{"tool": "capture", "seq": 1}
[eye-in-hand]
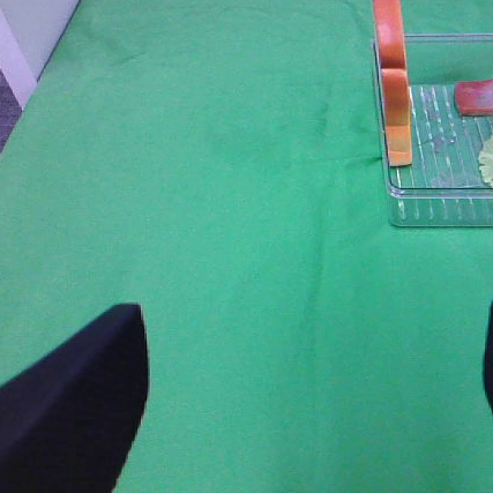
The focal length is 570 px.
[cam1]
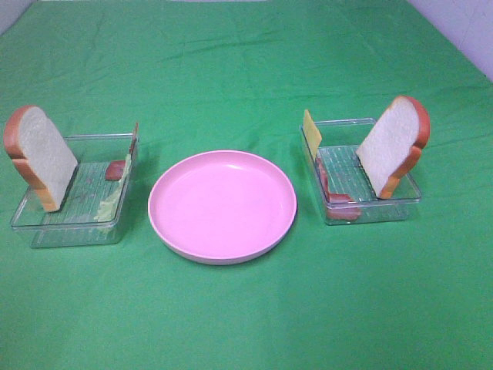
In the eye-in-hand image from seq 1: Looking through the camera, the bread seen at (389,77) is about 42.0 centimetres away.
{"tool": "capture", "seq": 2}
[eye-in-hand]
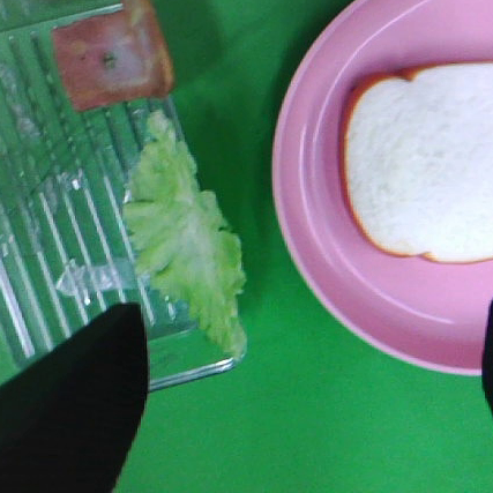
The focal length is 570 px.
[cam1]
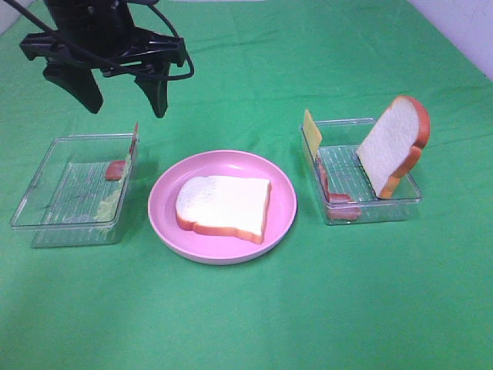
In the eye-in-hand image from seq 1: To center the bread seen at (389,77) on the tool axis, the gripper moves 6.0 centimetres to the right and 0.1 centimetres up.
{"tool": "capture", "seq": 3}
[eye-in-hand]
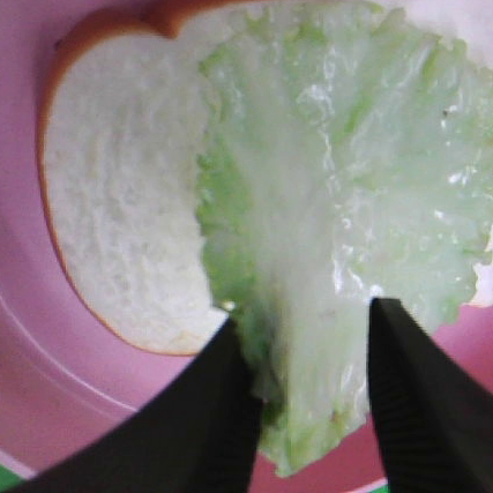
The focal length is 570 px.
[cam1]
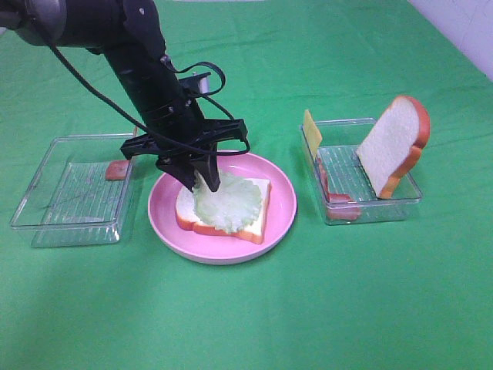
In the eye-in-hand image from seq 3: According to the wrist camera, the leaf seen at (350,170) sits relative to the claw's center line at 3.5 centimetres up.
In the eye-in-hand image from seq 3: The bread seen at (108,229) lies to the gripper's left.
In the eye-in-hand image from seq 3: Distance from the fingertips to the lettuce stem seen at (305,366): 1.7 centimetres.
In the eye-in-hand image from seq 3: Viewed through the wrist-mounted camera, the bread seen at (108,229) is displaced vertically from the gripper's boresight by 1.4 centimetres up.
